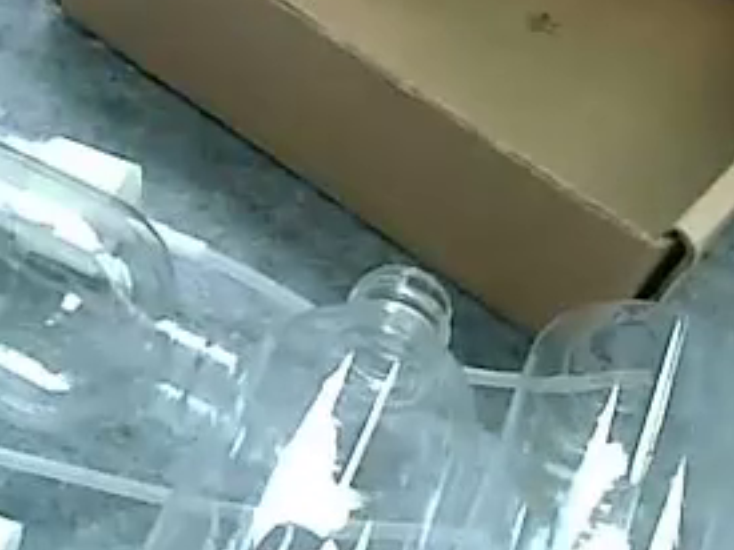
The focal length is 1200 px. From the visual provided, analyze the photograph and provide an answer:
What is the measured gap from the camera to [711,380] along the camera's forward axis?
0.256 meters

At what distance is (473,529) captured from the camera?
0.715 ft

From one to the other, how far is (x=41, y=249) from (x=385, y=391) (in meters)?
0.072

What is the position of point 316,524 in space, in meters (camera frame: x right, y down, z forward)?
(-0.009, 0.044, 0.208)

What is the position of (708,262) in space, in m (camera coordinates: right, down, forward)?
(0.077, -0.002, 0.281)

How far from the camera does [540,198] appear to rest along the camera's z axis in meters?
0.231

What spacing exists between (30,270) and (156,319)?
0.086 ft

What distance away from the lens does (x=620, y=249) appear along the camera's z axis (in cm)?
22.6

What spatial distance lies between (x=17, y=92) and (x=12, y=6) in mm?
30

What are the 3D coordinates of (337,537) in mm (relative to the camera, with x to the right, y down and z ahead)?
(-5, 46, 208)

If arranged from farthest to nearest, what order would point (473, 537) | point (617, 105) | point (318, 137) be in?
point (617, 105) > point (318, 137) > point (473, 537)

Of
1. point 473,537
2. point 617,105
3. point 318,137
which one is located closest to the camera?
point 473,537

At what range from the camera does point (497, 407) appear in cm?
24.0

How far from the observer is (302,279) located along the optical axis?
0.823 feet

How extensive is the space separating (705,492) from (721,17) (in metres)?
0.162

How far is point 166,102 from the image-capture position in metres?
0.278

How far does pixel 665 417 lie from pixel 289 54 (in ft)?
0.347

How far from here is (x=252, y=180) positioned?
10.55 inches

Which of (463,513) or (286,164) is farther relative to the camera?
(286,164)

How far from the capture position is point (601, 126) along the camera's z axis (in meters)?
0.307

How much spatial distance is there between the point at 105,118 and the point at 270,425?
3.52 inches

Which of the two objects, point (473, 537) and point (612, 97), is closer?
point (473, 537)

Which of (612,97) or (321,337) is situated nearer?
(321,337)
